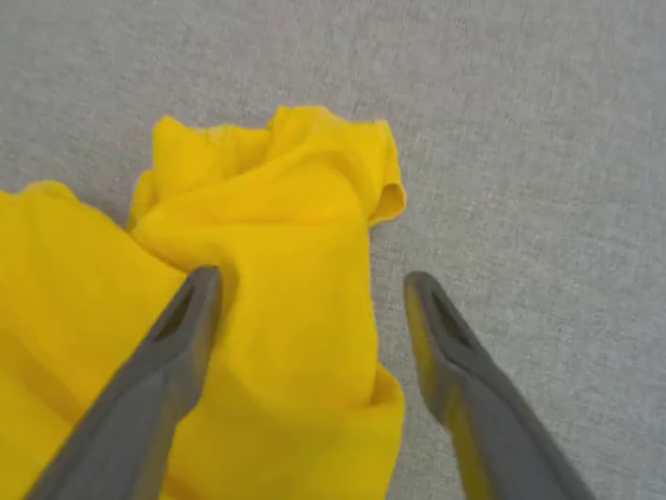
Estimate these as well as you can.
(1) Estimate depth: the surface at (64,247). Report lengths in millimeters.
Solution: 128 millimeters
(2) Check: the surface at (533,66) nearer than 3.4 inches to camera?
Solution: no
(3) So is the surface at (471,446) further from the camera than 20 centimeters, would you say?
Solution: no
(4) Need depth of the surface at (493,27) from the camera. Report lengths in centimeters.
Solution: 19.0 centimeters
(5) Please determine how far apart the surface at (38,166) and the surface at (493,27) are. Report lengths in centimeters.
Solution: 19.1 centimeters
